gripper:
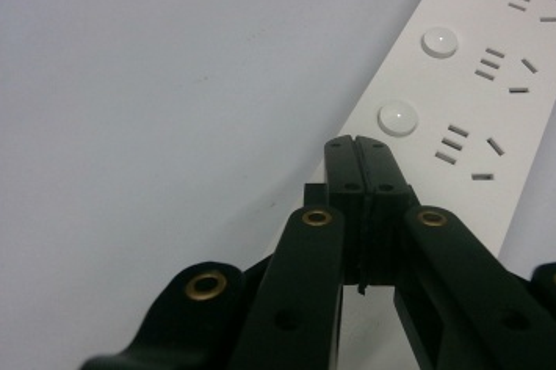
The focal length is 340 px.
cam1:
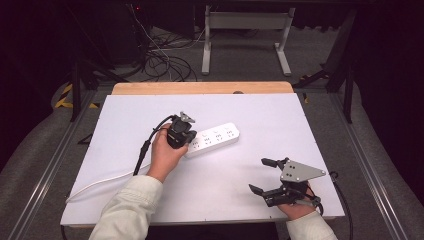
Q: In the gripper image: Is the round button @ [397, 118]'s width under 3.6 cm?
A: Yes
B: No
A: A
